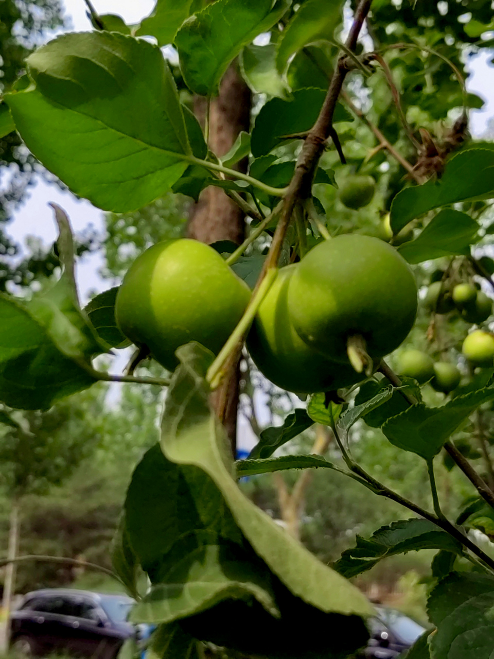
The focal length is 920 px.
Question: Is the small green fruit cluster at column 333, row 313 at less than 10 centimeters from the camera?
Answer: nope

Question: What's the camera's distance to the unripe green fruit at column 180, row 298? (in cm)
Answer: ~29.1 centimeters

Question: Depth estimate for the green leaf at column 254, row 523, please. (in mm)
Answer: ~218 millimeters

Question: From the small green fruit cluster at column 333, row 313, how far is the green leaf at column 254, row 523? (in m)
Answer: ~0.087 meters

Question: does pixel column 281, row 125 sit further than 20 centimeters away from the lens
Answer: yep

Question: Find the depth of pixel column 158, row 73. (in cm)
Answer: ~30.5 centimeters

